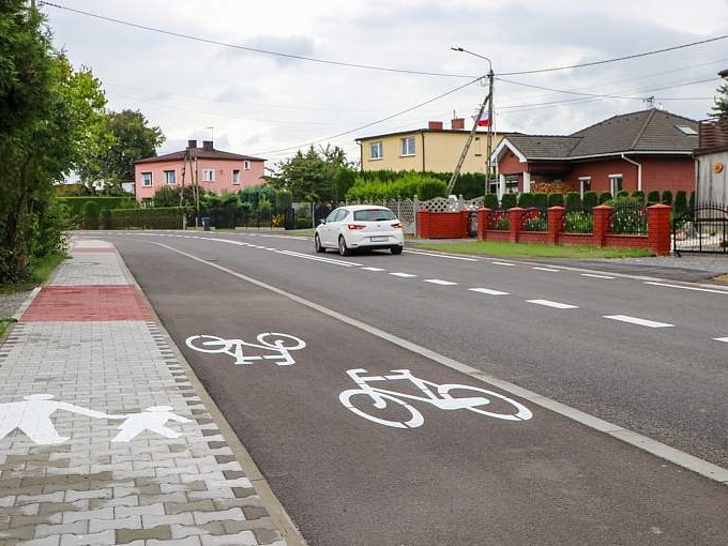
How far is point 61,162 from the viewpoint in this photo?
19.0m

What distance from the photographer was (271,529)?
161 inches

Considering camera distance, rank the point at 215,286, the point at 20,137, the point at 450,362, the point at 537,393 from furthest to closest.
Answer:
the point at 215,286 > the point at 20,137 > the point at 450,362 > the point at 537,393

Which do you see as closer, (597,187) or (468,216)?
(468,216)

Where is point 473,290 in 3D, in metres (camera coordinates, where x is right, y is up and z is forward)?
(1.94, -0.31, 15.78)

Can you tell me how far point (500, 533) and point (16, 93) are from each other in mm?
8062

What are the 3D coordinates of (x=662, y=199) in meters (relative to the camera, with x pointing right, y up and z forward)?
(12.36, 3.04, 36.99)

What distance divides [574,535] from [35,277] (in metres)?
16.5

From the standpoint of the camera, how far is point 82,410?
6.50m

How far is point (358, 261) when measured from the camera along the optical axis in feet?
80.6

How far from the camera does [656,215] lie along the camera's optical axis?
2412cm

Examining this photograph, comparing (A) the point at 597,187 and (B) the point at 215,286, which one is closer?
(B) the point at 215,286

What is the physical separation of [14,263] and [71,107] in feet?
11.9

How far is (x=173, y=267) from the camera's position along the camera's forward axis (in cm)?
2359

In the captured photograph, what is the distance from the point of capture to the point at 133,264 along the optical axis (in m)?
24.5

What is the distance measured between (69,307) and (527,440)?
9445 mm

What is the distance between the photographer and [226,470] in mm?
4995

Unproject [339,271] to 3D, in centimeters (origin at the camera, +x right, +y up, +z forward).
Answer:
(-57, 4, 2102)

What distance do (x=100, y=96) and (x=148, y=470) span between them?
38118 mm

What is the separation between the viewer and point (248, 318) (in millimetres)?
12225

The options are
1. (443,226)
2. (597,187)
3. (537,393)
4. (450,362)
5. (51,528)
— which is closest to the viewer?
(51,528)

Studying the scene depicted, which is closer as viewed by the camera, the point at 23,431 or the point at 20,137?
the point at 23,431

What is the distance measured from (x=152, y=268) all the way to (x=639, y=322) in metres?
15.0
